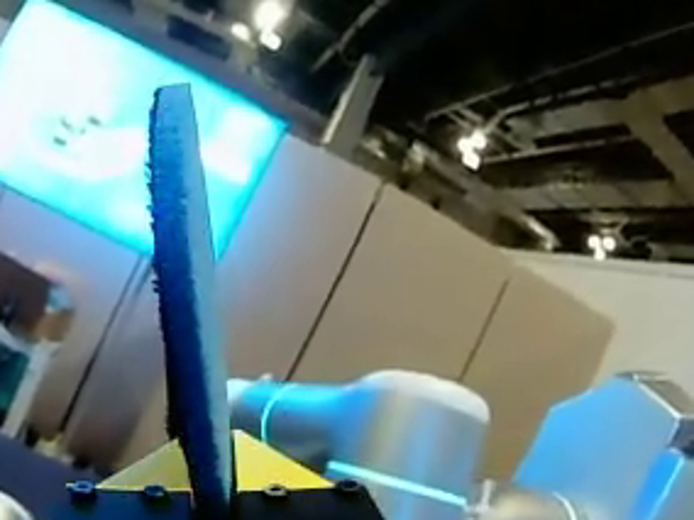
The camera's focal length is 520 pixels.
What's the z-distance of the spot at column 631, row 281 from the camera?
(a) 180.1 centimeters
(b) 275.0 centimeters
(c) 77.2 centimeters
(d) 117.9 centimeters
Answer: b
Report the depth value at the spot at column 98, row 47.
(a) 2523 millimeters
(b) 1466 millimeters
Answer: b
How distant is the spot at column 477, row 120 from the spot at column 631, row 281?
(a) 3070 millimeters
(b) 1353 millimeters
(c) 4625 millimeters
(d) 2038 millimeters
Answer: c
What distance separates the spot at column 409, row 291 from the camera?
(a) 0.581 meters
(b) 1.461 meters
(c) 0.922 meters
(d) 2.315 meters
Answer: d
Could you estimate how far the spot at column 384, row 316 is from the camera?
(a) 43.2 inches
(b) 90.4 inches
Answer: b
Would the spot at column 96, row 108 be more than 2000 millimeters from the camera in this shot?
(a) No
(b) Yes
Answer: a
